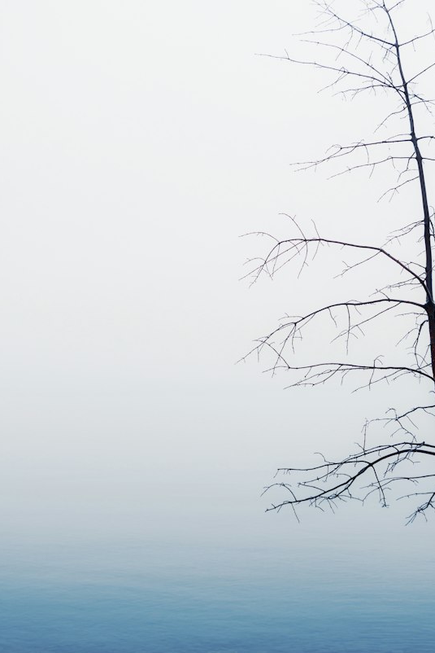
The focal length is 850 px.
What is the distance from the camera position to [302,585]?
25.9 m

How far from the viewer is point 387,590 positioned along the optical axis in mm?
24696

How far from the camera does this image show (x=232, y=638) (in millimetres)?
19836

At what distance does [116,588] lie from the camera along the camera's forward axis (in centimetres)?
2600

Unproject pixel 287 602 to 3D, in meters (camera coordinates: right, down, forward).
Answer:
(1.96, 7.68, 23.55)

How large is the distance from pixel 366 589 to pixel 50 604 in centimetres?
902

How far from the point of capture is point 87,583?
2676cm

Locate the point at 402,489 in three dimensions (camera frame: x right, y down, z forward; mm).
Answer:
(12920, 11509, 58560)

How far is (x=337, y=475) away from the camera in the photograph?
1061 cm

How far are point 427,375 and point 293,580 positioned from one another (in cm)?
1854

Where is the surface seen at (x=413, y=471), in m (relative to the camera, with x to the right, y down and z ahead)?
(13.29, 9.89, 56.66)

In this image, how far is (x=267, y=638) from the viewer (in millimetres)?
19771

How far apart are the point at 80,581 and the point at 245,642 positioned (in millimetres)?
8921

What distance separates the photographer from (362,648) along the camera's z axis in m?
18.6

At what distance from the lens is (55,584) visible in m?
26.6
